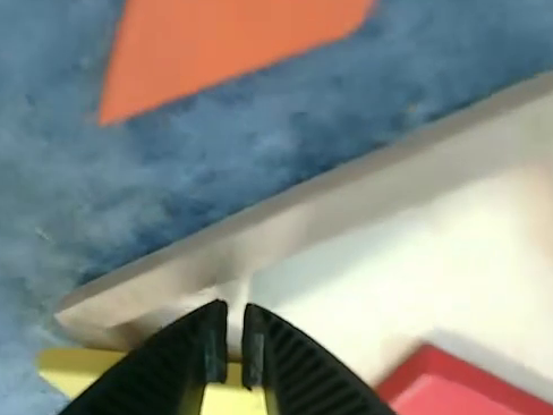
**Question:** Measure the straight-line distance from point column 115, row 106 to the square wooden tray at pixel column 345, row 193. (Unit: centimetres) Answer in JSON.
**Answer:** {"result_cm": 4.3}

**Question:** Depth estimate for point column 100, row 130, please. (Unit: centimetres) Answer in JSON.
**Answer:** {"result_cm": 10.2}

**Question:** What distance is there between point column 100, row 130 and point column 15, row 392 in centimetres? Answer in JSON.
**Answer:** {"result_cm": 10.0}

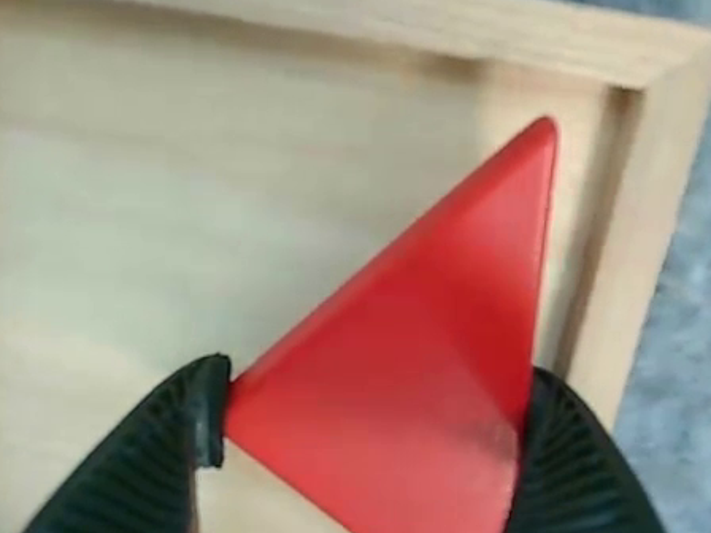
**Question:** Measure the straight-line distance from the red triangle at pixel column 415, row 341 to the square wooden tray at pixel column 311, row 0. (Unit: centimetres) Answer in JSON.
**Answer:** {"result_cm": 5.2}

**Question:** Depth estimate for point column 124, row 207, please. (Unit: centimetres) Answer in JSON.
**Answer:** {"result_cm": 11.9}

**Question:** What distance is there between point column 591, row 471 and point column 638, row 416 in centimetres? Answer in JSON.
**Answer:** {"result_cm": 3.8}

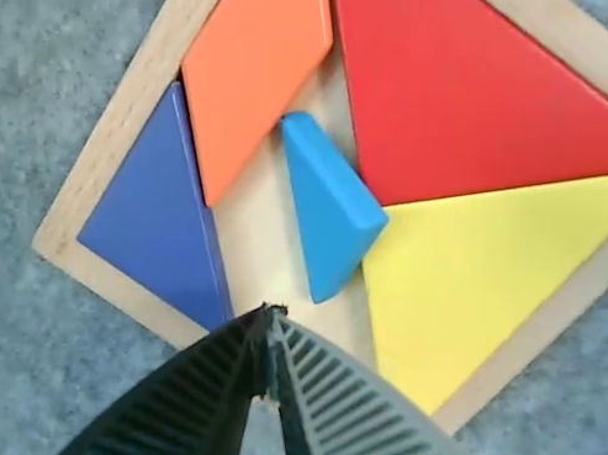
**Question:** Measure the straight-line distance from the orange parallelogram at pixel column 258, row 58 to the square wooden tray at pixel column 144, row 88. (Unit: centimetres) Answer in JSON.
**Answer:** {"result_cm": 2.8}

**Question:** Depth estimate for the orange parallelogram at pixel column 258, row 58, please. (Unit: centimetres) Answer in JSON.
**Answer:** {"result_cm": 12.4}

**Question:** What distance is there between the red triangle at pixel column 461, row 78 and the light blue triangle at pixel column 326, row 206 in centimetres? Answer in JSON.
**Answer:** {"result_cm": 4.0}

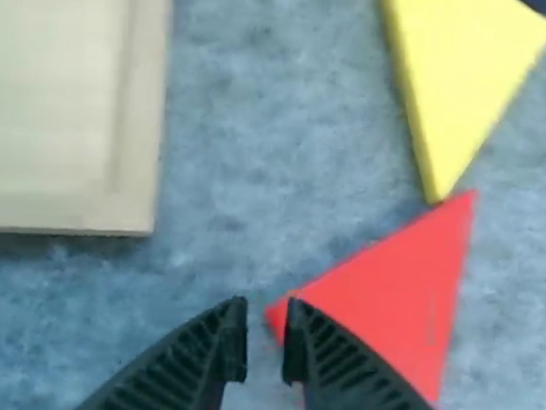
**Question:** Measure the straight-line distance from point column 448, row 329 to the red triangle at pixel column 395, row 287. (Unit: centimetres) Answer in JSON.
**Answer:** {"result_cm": 1.7}

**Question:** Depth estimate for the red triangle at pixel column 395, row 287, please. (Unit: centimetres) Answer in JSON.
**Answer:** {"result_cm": 13.6}

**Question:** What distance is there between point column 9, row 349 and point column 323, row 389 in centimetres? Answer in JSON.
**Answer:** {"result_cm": 8.2}

